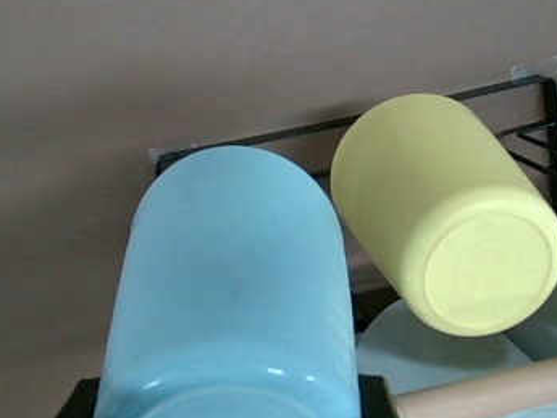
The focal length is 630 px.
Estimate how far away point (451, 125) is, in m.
0.244
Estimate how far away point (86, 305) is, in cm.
36.8
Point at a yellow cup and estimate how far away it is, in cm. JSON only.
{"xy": [456, 226], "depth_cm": 20.2}
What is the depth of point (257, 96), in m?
0.347
